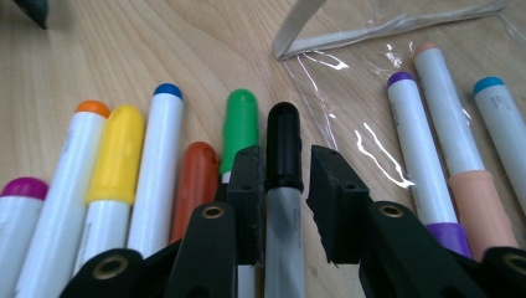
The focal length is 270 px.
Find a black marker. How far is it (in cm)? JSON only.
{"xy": [283, 154], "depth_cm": 11.8}
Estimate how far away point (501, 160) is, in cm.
14.6
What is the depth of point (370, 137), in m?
0.148
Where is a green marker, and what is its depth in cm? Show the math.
Location: (240, 127)
Edges: (223, 131), (258, 133)
Size in pixels = √((258 - 223)² + (133 - 131)²) = 35 px
Actual size ≈ 1.6 cm
Depth = focal length × actual size / size in pixels = 270 × 1.6 / 35 = 12.3 cm
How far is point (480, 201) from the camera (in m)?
0.121
